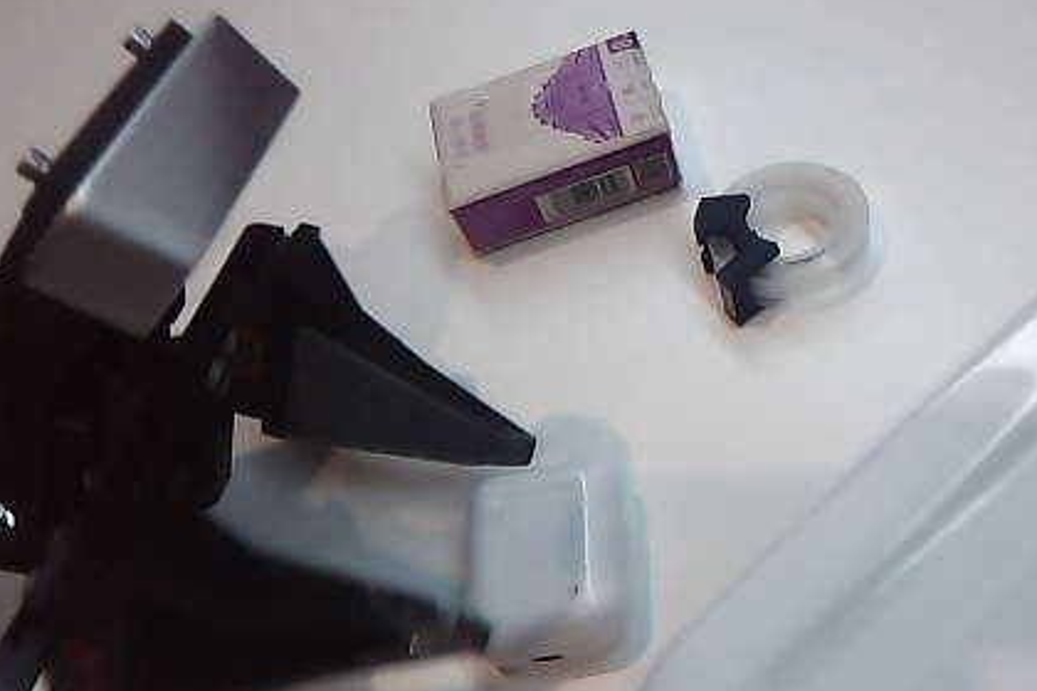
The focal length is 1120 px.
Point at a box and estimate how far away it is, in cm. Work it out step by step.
Location: (561, 141)
Edge pixels: (444, 181), (661, 106)
Size in pixels = √((661 - 444)² + (181 - 106)²) = 230 px
True size ≈ 7.2 cm
Depth = focal length × true size / size in pixels = 1120 × 7.2 / 230 = 35.1 cm
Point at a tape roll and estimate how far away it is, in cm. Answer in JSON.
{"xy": [808, 203], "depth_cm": 33.6}
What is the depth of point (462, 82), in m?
0.424
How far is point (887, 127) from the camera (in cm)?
35.8
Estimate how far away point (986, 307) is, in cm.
31.4
